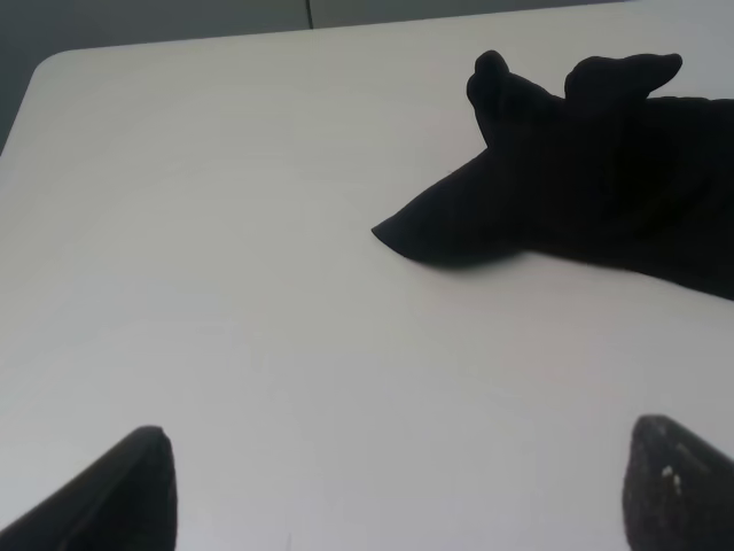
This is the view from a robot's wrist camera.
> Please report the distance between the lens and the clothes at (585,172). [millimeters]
Roughly 471 mm
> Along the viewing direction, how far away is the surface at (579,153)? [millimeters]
Roughly 467 mm
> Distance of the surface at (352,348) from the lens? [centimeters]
Roughly 44.2 cm
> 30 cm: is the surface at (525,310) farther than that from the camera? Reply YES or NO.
YES
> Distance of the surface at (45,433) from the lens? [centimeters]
Roughly 41.6 cm
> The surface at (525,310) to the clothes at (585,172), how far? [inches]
Roughly 4.1 in
